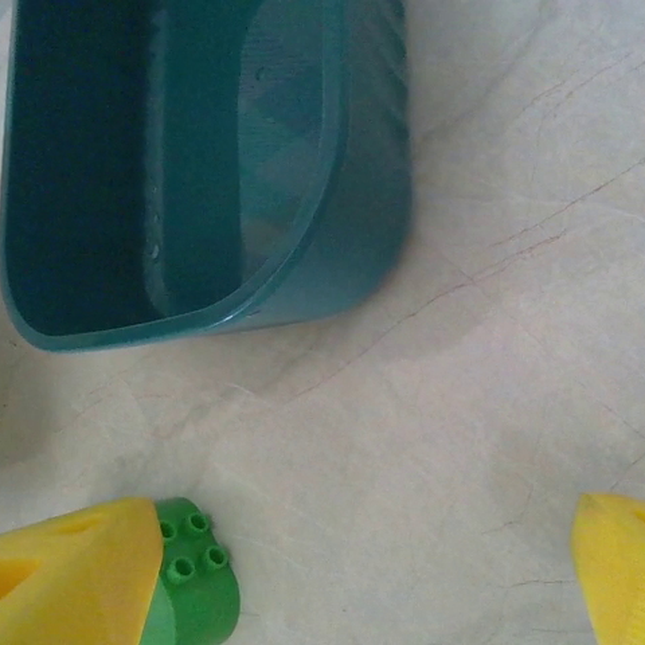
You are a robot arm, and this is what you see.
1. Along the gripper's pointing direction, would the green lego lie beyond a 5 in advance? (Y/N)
N
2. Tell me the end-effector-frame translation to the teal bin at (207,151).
2.7 in to the left, then 1.5 in up, then 7.2 in forward
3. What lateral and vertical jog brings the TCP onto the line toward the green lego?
2.3 in to the left, then 4.0 in down
